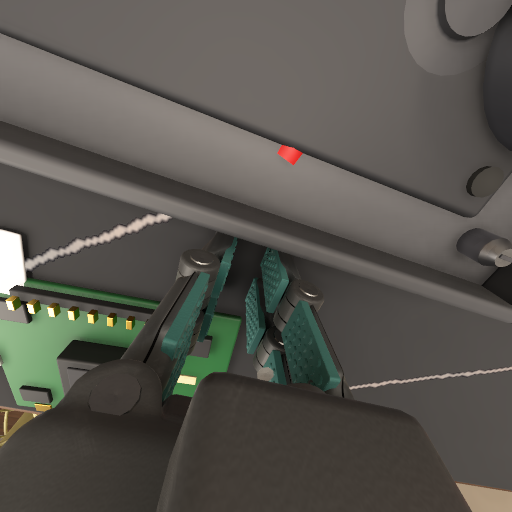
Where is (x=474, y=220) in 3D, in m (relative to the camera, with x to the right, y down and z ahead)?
(0.117, -0.019, 0.123)

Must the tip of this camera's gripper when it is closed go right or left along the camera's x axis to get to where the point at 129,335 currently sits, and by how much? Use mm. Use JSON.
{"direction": "left", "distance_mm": 86}

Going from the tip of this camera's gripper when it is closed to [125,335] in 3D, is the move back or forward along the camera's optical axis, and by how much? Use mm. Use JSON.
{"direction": "forward", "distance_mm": 37}

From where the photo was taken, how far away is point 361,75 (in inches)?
3.58

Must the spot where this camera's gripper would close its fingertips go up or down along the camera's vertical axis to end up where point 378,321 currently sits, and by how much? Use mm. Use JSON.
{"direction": "down", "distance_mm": 35}

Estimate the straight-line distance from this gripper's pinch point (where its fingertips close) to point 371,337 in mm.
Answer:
121

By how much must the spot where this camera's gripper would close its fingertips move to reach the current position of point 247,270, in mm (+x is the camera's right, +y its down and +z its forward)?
(3, -5, 18)

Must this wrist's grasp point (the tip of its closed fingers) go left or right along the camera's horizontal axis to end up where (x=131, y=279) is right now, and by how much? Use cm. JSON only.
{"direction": "left", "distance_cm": 7.6}

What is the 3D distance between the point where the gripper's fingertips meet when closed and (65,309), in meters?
0.129

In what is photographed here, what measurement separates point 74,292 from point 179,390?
119 millimetres

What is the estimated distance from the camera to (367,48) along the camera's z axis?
0.286ft

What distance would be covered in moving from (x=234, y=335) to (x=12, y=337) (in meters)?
0.166

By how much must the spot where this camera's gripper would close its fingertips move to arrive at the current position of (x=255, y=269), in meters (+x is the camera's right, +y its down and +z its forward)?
(0.008, -0.006, 0.018)

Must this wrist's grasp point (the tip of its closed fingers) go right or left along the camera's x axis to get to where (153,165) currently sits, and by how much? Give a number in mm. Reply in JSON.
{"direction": "left", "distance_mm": 40}

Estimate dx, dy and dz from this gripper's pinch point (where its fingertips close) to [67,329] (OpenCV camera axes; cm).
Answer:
(-13.0, 3.9, 3.4)

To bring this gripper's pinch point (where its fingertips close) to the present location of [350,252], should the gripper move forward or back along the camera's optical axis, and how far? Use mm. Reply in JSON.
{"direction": "back", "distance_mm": 29}

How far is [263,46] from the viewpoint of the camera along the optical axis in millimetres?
87

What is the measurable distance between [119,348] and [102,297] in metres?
0.046

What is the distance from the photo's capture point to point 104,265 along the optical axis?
0.150 metres

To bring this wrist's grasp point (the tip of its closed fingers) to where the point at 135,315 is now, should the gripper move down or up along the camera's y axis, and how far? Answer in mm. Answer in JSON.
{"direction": "down", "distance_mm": 25}
